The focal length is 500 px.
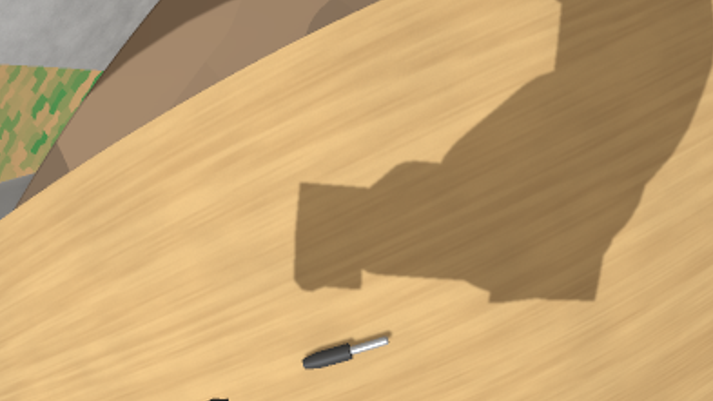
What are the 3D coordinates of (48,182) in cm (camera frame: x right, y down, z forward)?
(-15.0, -0.9, 20.9)

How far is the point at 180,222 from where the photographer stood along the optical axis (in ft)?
0.69

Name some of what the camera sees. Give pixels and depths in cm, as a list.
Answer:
- plug [340, 352]: 21.6 cm

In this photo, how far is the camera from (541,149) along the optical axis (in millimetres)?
204

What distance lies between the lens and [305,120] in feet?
0.67

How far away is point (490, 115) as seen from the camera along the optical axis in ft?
0.66

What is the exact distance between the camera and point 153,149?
205 mm

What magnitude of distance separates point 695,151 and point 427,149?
0.450 ft

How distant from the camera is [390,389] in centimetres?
22.8

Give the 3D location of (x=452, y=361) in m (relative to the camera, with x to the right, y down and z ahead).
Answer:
(0.046, 0.077, 0.225)

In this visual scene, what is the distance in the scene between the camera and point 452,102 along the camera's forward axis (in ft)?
0.66

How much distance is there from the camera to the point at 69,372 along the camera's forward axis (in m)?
0.23
